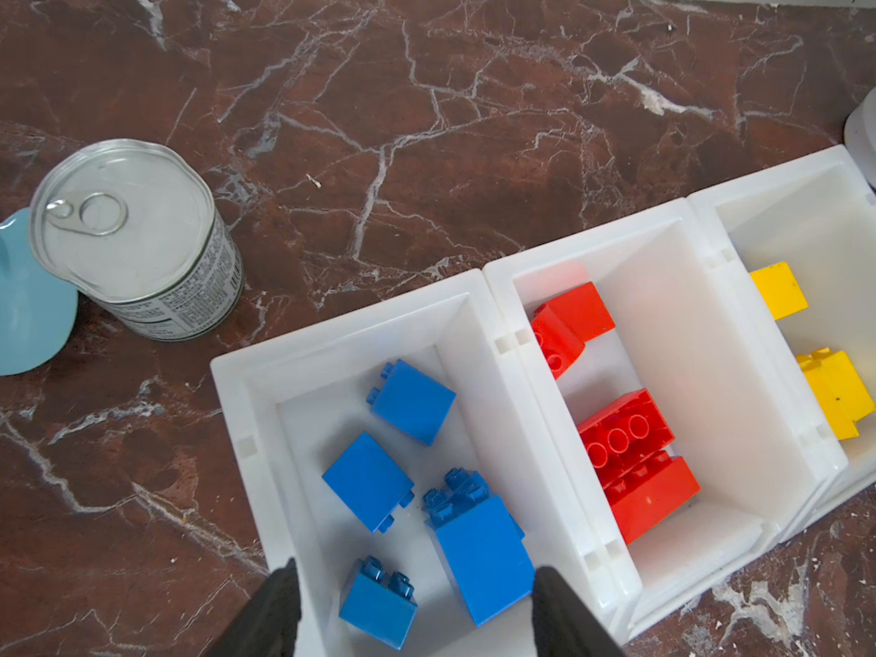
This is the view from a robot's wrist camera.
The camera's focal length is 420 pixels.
**Question:** Which way does the blue lego at (411, 401) slide in the picture if it's pulled toward the yellow lego at (776, 282), right or left?
**Answer:** right

**Question:** If the blue brick at (378, 609) is dragged toward the yellow lego at (776, 282), which side of the blue brick at (378, 609) leads, left or right?
**Answer:** right

